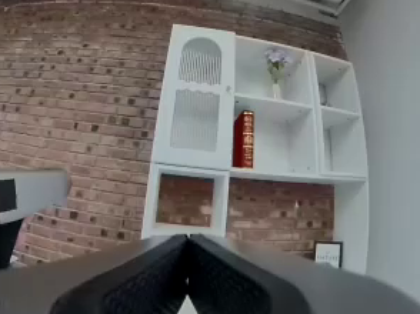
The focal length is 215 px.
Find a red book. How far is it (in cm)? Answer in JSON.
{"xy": [246, 139], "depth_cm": 90.5}
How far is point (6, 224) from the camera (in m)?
0.118
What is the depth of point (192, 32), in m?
0.940
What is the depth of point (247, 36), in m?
1.358
